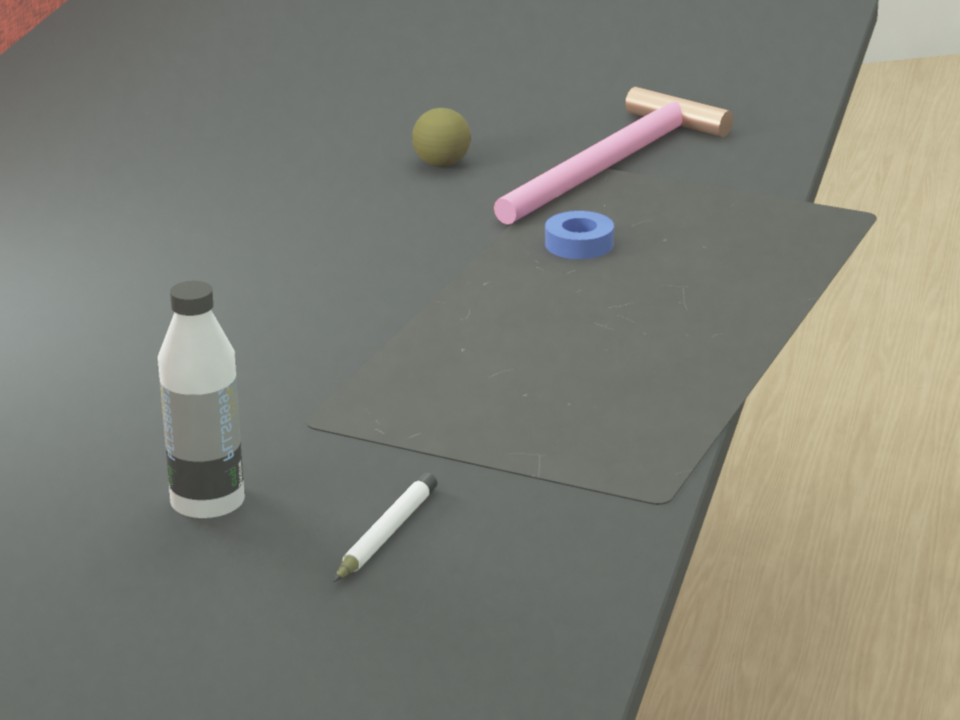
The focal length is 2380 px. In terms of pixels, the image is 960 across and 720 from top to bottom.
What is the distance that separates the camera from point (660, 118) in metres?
2.342

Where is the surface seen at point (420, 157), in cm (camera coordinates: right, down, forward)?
(-5.7, -19.5, 229.3)

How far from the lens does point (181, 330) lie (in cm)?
168.4

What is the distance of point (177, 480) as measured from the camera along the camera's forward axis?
5.691 feet

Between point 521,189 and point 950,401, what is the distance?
1.385 m

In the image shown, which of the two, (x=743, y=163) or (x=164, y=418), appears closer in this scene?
(x=164, y=418)

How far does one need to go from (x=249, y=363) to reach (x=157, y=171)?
416mm

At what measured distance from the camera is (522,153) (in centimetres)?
233.2

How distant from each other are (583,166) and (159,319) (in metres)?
0.456

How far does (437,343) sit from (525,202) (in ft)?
0.830

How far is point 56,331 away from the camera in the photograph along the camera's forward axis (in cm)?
200.8

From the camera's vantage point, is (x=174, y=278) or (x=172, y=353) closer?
(x=172, y=353)

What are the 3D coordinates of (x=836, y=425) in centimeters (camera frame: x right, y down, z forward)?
(50.1, 9.2, 334.5)

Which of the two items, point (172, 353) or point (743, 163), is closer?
point (172, 353)

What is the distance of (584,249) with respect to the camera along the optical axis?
2.111 metres

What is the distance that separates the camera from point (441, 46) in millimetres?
2596

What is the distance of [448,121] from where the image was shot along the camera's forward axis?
227.2cm
